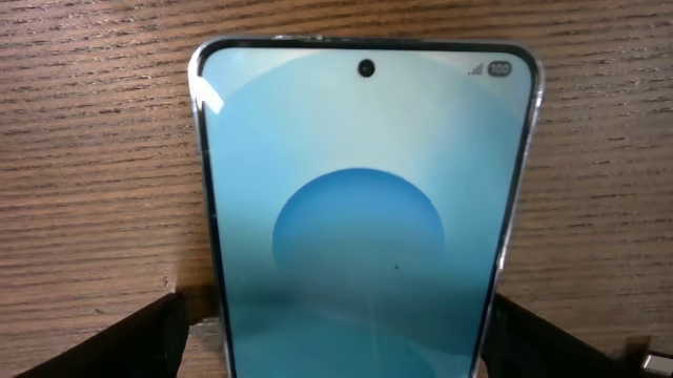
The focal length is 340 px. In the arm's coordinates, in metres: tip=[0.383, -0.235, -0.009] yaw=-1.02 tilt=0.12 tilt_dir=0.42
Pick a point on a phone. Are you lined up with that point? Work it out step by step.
Phone: pixel (358, 200)
Where the gripper would land: (333, 310)
Gap right in the picture: about 0.005 m
Gap up in the picture: about 0.035 m
Picture right, in the arm's axes = (cos(yaw), sin(yaw)) = (cos(-1.02), sin(-1.02)) = (0.523, -0.852)
Picture up, in the arm's axes = (-sin(yaw), cos(yaw)) = (0.852, 0.523)
Move = gap right * picture right + gap up * picture up = 0.005 * (0.523, -0.852) + 0.035 * (0.852, 0.523) = (0.032, 0.014) m
Goal = tip + move = (0.383, -0.235) + (0.032, 0.014) = (0.415, -0.221) m
Length of the move = sqrt(0.032^2 + 0.014^2) = 0.035 m
Lined up (within 0.02 m)? 0.035 >= 0.02, so no
